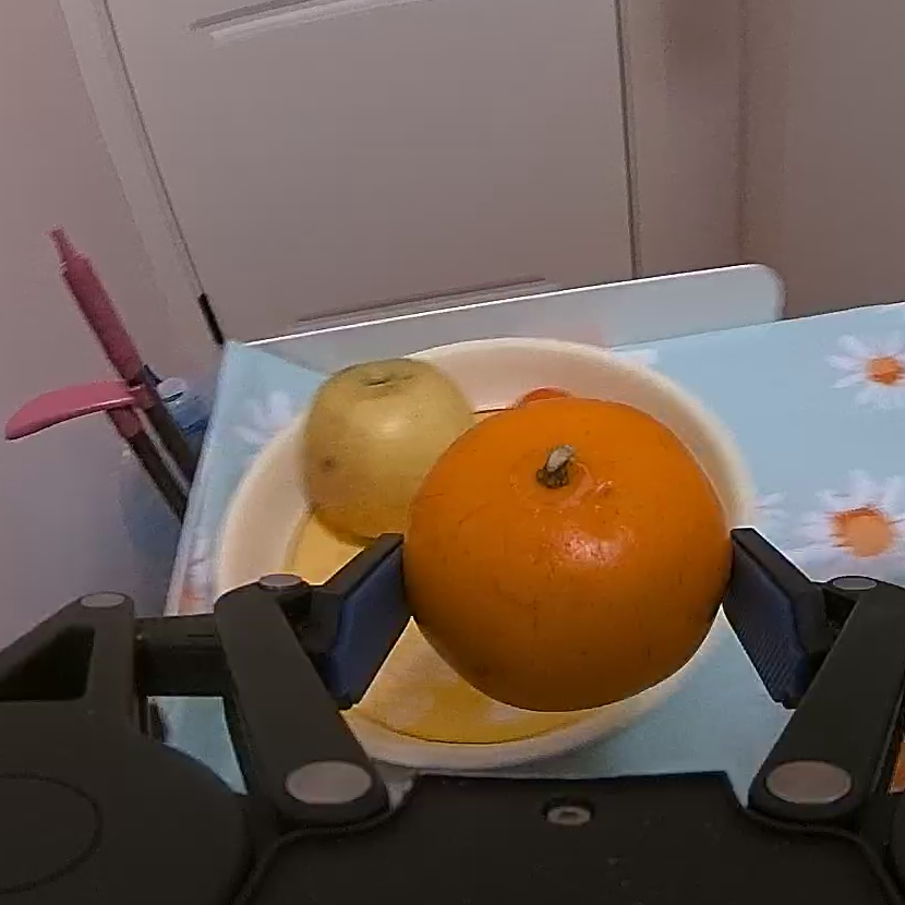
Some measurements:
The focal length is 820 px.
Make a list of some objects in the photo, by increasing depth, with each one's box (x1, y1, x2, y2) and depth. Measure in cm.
1. round plate: [216, 338, 755, 771], 25.9 cm
2. green fruit: [301, 359, 474, 541], 29.0 cm
3. pink handled tool: [51, 228, 196, 482], 43.9 cm
4. pink handled tool: [4, 379, 188, 518], 49.0 cm

